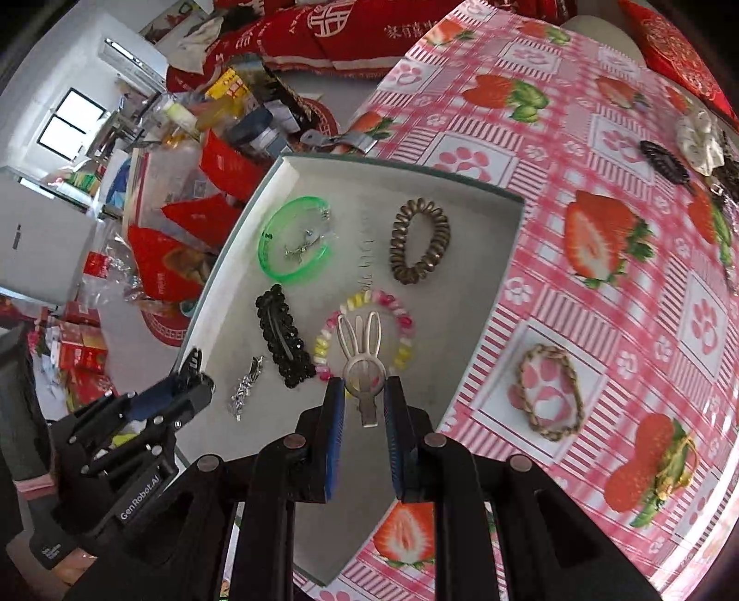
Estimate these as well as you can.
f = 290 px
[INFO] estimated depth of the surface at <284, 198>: 24.7 centimeters.
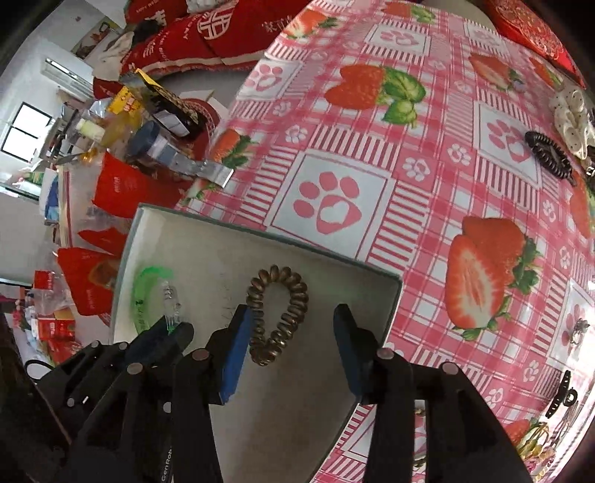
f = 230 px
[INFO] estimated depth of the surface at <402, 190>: 13.5 centimeters.
